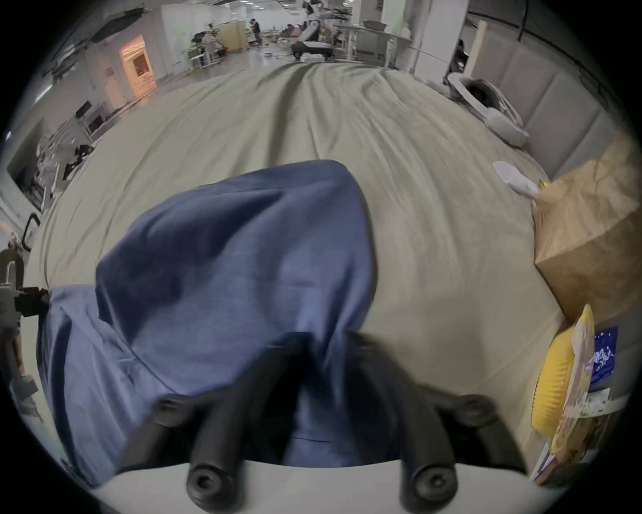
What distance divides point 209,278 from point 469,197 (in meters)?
0.244

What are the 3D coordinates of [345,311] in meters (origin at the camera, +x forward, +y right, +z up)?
(0.107, 0.014, -0.031)

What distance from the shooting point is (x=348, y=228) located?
12.6 cm

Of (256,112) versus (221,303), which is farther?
(256,112)

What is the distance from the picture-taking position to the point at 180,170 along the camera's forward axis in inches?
5.95

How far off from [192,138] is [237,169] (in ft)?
0.394

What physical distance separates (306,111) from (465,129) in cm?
28.8

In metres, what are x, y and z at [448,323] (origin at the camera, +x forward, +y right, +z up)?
(0.106, 0.087, -0.045)

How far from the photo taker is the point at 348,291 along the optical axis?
0.367ft

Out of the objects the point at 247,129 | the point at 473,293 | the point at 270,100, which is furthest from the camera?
the point at 270,100

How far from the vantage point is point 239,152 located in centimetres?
15.9

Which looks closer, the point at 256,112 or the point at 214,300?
the point at 214,300

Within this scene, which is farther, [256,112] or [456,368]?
[256,112]

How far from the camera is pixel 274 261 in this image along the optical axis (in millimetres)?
115

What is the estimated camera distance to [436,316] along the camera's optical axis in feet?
0.353

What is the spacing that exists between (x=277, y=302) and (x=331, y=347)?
4.0cm

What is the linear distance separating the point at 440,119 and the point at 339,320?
35.4 cm

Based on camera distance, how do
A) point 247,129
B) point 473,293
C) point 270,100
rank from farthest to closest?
point 270,100, point 247,129, point 473,293

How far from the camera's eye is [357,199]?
134mm

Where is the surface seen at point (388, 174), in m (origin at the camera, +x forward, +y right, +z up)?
(0.154, 0.061, 0.075)

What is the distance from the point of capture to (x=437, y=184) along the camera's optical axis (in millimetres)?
154

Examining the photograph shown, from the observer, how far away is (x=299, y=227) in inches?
4.88

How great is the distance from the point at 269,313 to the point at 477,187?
24.7 cm
